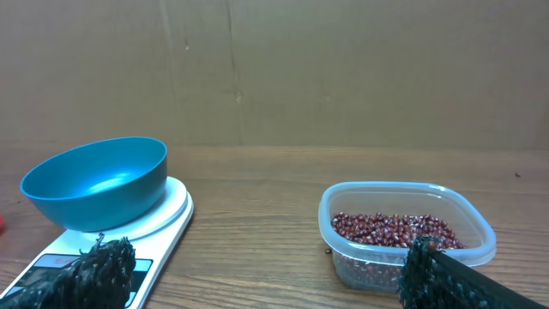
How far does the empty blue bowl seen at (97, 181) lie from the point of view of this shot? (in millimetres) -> Around 422 mm.
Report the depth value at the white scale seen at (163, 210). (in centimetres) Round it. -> Its depth is about 37 cm.
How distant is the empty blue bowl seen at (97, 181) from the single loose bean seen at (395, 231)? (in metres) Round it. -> Roughly 0.42 m in a straight line.
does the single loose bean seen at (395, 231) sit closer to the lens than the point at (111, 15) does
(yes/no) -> yes
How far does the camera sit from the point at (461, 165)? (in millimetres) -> It's 513 mm away.
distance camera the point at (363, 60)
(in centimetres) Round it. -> Close to 53 cm.
